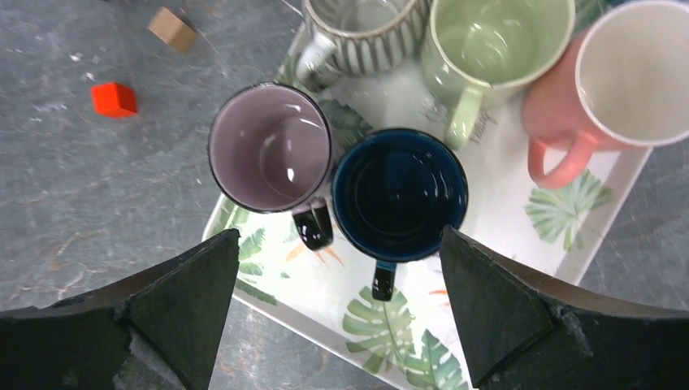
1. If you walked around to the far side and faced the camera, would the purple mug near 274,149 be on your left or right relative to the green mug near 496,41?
right
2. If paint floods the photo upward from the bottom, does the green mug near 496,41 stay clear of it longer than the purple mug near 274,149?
yes
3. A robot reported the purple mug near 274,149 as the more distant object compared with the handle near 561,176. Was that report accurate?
yes
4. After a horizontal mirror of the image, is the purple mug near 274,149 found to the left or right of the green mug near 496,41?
right
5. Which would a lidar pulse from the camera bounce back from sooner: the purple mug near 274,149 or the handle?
the handle
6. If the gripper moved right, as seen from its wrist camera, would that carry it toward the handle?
yes
